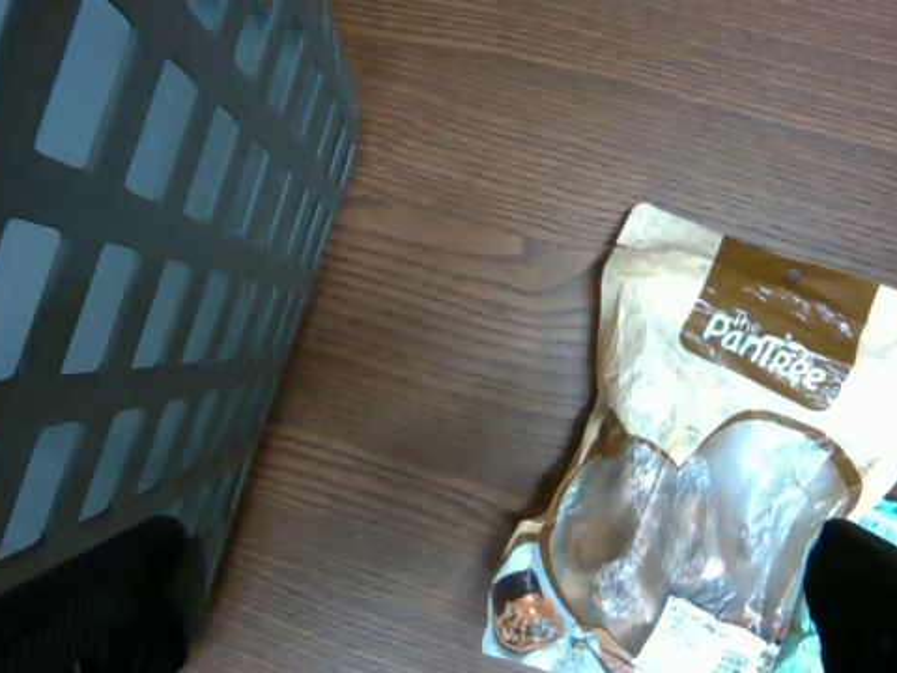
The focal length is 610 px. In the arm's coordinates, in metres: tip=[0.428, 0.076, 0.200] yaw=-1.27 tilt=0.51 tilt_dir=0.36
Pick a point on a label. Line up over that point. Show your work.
Label: at (778, 316)
Where the gripper would land: (495, 427)
Offset right in the image ≈ 0.122 m
Offset up in the image ≈ 0.052 m
Image right, in the arm's axes = (cos(yaw), sin(yaw)) = (cos(-1.27), sin(-1.27)) = (0.296, -0.955)
Image up, in the arm's axes = (-sin(yaw), cos(yaw)) = (0.955, 0.296)
Move = offset right * image right + offset up * image up = 0.122 * (0.296, -0.955) + 0.052 * (0.955, 0.296) = (0.086, -0.101) m
New position = tip + move = (0.428, 0.076) + (0.086, -0.101) = (0.514, -0.025) m
Length of the move = sqrt(0.086^2 + (-0.101)^2) = 0.133 m
Lined up already (within 0.02 m)? 0.133 >= 0.02, so no
